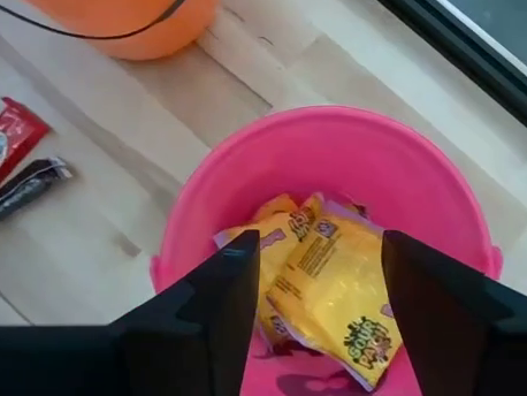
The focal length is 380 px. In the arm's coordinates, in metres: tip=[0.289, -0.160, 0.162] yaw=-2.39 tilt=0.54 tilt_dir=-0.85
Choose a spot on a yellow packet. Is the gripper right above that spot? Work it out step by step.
Yellow packet: at (328, 298)
Spot straight below the gripper: (310, 253)
Error right in the image: about 0.009 m
Error up in the image: about -0.025 m
Image right, in the arm's axes = (cos(yaw), sin(yaw)) = (cos(-2.39), sin(-2.39)) = (-0.731, -0.683)
Image up, in the arm's axes = (-sin(yaw), cos(yaw)) = (0.683, -0.731)
Move = error right * image right + error up * image up = 0.009 * (-0.731, -0.683) + (-0.025) * (0.683, -0.731) = (-0.024, 0.012) m
Target = tip + move = (0.289, -0.160) + (-0.024, 0.012) = (0.265, -0.148) m
Length of the move = sqrt((-0.024)^2 + 0.012^2) = 0.027 m
Lined up (within 0.02 m)? 0.027 >= 0.02, so no
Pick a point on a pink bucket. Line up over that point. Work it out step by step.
Pink bucket: at (341, 152)
Spot straight below the gripper: (310, 253)
Error right in the image: about 0.016 m
Error up in the image: about 0.054 m
Image right, in the arm's axes = (cos(yaw), sin(yaw)) = (cos(-2.39), sin(-2.39)) = (-0.731, -0.683)
Image up, in the arm's axes = (-sin(yaw), cos(yaw)) = (0.683, -0.731)
Move = error right * image right + error up * image up = 0.016 * (-0.731, -0.683) + 0.054 * (0.683, -0.731) = (0.025, -0.050) m
Target = tip + move = (0.289, -0.160) + (0.025, -0.050) = (0.314, -0.210) m
Length of the move = sqrt(0.025^2 + (-0.050)^2) = 0.056 m
Lined up already (within 0.02 m)? 0.056 >= 0.02, so no
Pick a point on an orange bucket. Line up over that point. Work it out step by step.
Orange bucket: at (98, 8)
Spot straight below the gripper: (310, 253)
Error right in the image: about -0.103 m
Error up in the image: about 0.114 m
Image right, in the arm's axes = (cos(yaw), sin(yaw)) = (cos(-2.39), sin(-2.39)) = (-0.731, -0.683)
Image up, in the arm's axes = (-sin(yaw), cos(yaw)) = (0.683, -0.731)
Move = error right * image right + error up * image up = -0.103 * (-0.731, -0.683) + 0.114 * (0.683, -0.731) = (0.153, -0.013) m
Target = tip + move = (0.289, -0.160) + (0.153, -0.013) = (0.442, -0.173) m
Length of the move = sqrt(0.153^2 + (-0.013)^2) = 0.154 m
Lined up already (within 0.02 m)? 0.154 >= 0.02, so no
